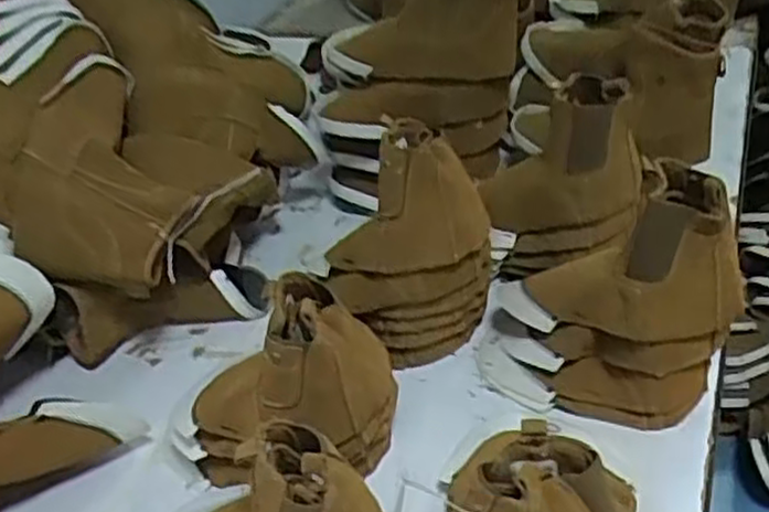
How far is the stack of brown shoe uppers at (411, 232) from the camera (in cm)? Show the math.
Endpoints: (408, 119), (408, 367)
Physical size ≈ 28.2 cm
Size in pixels = 367 - 119 = 248 px
Focal length ≈ 820 px
Depth = focal length × physical size / size in pixels = 820 × 28.2 / 248 = 93.2 cm
